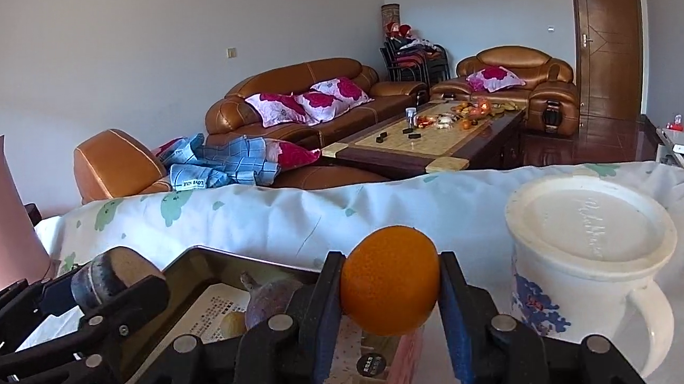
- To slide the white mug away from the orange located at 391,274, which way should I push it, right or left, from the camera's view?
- right
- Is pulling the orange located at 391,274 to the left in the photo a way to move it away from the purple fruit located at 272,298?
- no
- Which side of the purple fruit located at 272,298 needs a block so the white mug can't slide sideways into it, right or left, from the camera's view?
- right
